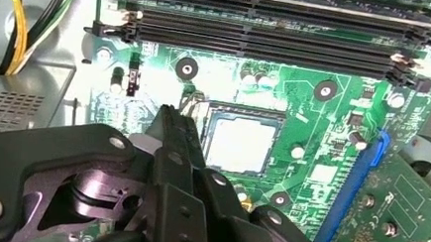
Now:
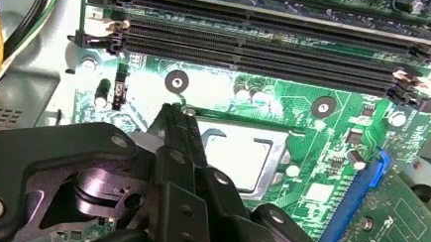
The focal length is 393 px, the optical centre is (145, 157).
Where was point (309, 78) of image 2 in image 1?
[311, 63]
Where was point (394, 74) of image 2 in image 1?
[392, 58]
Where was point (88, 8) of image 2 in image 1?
[104, 0]
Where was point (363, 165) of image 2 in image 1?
[364, 145]
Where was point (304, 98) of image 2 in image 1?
[307, 82]
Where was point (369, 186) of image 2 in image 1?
[370, 166]
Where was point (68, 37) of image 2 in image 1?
[85, 28]
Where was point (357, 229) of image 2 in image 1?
[360, 207]
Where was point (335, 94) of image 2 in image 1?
[336, 78]
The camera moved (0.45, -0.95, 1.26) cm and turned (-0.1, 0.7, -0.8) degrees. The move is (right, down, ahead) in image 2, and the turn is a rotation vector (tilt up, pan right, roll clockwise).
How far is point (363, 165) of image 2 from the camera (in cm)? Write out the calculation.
In image 1: (364, 145)
Lens distortion: small
With the camera's turn undone = (364, 145) rotated by (0.1, -0.7, 0.8) degrees = (358, 147)
Parallax in y = 147 − 165 = -18 px
Pixels from centre = 147 − 157 = -10 px
Depth = (focal length × move down − pixels from centre × move ahead) / parallax = (393 × (-0.95) − (-10) × 1.26) / (-18) = (-373.35 − (-12.6)) / (-18) = -360.75 / (-18) = 20.0 cm
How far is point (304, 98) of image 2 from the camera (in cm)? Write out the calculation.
In image 1: (307, 82)
Lens distortion: small
With the camera's turn undone = (307, 82) rotated by (0.1, -0.7, 0.8) degrees = (302, 84)
Parallax in y = 84 − 98 = -14 px
Pixels from centre = 84 − 157 = -73 px
Depth = (focal length × move down − pixels from centre × move ahead) / parallax = (393 × (-0.95) − (-73) × 1.26) / (-14) = (-373.35 − (-91.98)) / (-14) = -281.37 / (-14) = 20.1 cm
